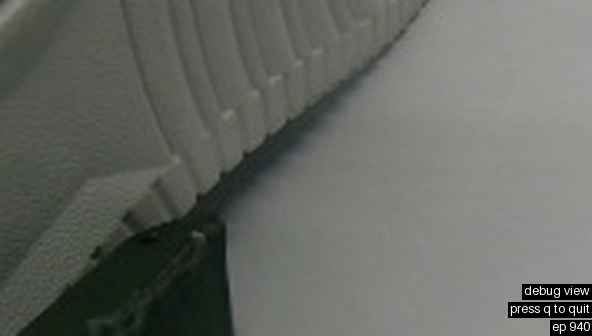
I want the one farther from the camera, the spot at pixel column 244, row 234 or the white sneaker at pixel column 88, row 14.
spot at pixel column 244, row 234

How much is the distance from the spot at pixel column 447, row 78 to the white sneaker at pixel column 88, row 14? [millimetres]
74

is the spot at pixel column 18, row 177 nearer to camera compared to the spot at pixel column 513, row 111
yes

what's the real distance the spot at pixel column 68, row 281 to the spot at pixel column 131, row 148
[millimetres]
19

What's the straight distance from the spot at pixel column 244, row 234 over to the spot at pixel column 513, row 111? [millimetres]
54

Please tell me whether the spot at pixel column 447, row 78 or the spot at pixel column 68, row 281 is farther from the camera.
spot at pixel column 447, row 78

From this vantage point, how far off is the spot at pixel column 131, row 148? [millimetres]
95

